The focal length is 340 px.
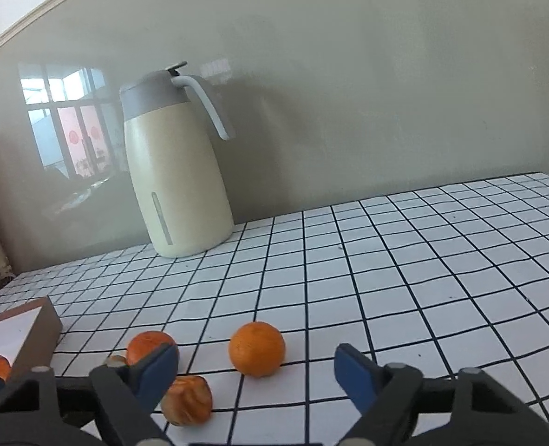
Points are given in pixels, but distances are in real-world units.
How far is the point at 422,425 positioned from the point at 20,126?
835 mm

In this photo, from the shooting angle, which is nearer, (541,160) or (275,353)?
(275,353)

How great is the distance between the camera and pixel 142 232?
0.637 m

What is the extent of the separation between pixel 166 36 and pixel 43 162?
0.363 metres

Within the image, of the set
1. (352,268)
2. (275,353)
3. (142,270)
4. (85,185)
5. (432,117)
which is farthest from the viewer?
(85,185)

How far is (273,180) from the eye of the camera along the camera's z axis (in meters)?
0.590

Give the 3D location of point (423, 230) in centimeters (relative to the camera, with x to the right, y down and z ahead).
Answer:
(18.3, 0.5, 39.9)

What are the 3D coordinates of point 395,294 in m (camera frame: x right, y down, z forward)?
(0.107, 0.061, 0.287)

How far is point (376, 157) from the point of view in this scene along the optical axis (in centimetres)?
56.4

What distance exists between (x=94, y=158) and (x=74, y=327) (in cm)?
36.7

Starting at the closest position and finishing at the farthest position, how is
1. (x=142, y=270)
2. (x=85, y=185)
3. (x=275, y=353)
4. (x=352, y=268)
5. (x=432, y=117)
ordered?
(x=275, y=353) < (x=352, y=268) < (x=142, y=270) < (x=432, y=117) < (x=85, y=185)

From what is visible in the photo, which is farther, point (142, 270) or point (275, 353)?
point (142, 270)

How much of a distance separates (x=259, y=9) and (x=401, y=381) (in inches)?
23.15

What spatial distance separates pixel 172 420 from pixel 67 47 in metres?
0.690

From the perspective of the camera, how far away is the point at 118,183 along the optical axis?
613mm

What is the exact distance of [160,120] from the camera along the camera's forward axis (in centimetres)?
44.7

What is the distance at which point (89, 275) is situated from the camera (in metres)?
0.525

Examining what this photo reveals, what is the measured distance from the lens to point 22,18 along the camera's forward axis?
20.23 inches

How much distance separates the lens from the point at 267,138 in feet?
1.874

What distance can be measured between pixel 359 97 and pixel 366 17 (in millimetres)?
146

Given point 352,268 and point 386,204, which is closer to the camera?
point 352,268

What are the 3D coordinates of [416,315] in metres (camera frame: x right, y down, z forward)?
(0.113, 0.070, 0.252)

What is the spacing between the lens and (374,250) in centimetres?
37.8
